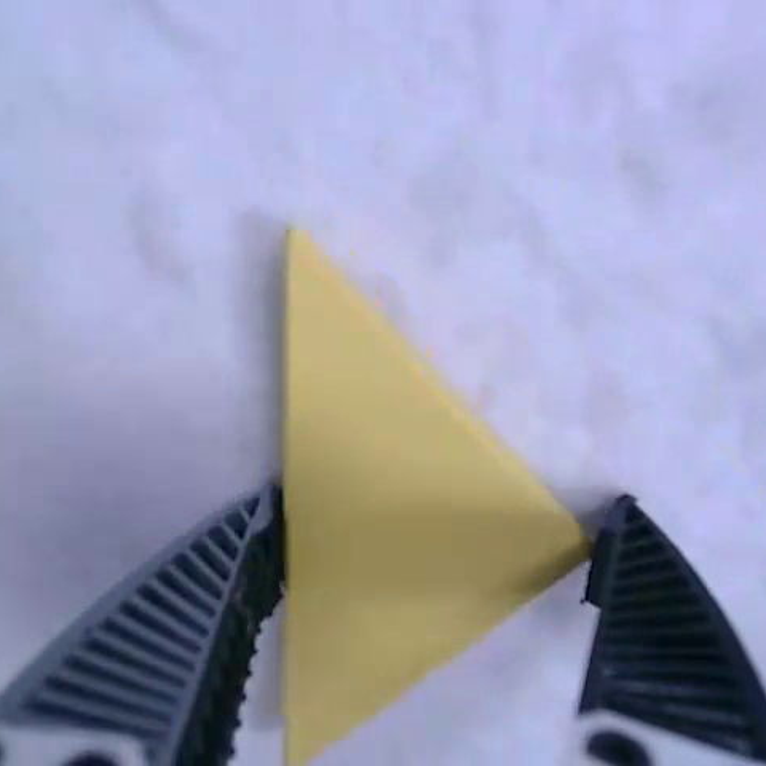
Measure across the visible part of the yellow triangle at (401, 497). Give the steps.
True span ≈ 4.3 cm
Edge pixels: (286, 497), (552, 497)
Span in pixels = 552 - 286 = 266 px
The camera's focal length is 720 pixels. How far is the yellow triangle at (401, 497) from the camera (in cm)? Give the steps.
Depth = focal length · true span / span in pixels = 720 · 4.3 / 266 = 11.6 cm
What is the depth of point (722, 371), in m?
0.110
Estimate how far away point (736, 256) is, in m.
0.103
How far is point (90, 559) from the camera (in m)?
0.118
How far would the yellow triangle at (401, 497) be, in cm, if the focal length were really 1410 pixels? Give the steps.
Depth = focal length · true span / span in pixels = 1410 · 4.3 / 266 = 22.8 cm
